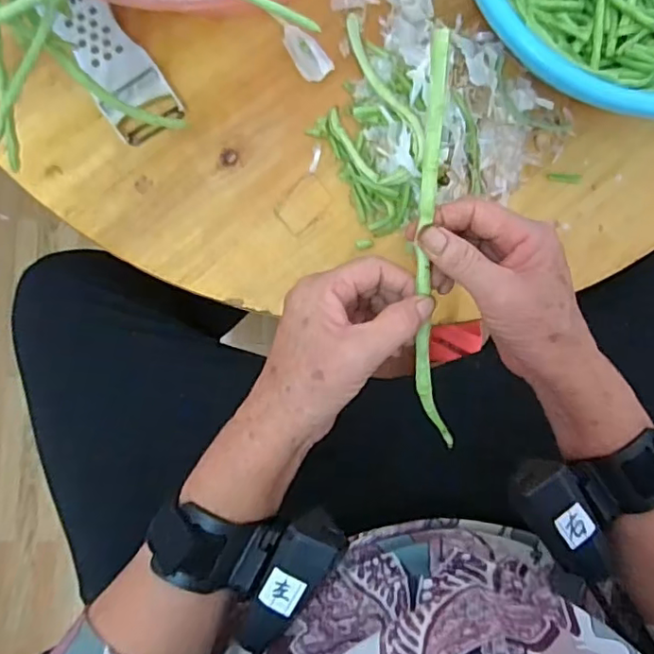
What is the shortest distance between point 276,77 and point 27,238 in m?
0.681

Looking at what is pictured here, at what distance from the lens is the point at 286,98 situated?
1.544 ft

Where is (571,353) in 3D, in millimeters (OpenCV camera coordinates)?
(132, 14, 289)

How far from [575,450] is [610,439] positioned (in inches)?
1.11

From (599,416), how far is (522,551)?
0.384 feet

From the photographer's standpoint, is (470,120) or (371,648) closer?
(371,648)

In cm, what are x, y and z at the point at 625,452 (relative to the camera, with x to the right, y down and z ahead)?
(16.5, 6.8, 29.6)

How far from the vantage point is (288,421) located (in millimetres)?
300

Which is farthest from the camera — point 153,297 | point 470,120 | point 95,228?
point 153,297

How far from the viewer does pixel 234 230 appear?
480 millimetres

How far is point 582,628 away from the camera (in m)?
0.288

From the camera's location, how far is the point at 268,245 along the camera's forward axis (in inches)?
18.81

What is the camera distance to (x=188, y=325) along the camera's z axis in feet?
1.812

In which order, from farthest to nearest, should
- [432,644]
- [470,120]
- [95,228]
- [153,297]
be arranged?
1. [153,297]
2. [95,228]
3. [470,120]
4. [432,644]

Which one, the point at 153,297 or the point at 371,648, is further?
the point at 153,297

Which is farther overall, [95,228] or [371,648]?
[95,228]

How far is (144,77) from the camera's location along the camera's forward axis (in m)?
0.471

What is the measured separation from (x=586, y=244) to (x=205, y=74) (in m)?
0.352

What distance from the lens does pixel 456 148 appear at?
43.6 cm

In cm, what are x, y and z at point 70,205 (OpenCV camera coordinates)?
(-19.9, -10.1, 49.0)

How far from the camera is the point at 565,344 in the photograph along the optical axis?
28.8cm

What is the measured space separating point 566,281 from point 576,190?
205 mm

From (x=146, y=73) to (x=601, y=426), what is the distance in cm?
42.9
